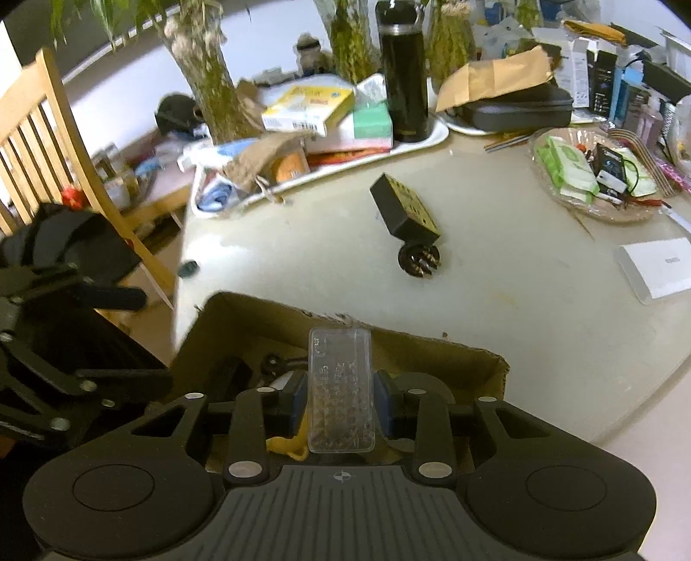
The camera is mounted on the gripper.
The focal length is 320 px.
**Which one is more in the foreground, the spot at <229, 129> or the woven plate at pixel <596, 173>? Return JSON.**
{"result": "woven plate at pixel <596, 173>"}

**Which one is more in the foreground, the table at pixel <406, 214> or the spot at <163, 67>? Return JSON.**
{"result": "table at pixel <406, 214>"}

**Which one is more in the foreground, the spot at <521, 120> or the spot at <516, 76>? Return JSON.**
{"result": "spot at <516, 76>"}

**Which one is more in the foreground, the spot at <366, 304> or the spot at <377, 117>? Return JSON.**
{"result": "spot at <366, 304>"}

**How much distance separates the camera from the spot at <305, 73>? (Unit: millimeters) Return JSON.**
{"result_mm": 766}

